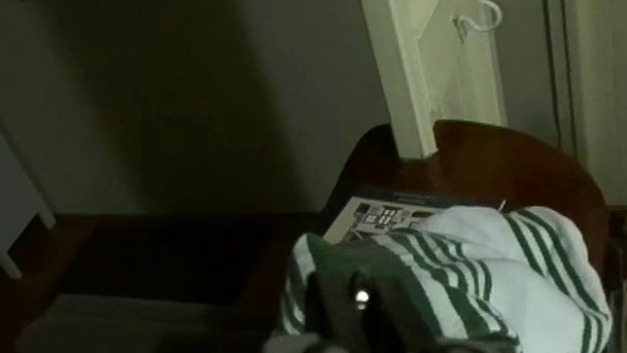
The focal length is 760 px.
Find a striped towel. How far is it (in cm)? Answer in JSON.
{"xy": [492, 269], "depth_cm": 49.5}
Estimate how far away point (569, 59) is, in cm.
189.1
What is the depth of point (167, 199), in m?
2.815
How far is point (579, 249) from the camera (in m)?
0.601
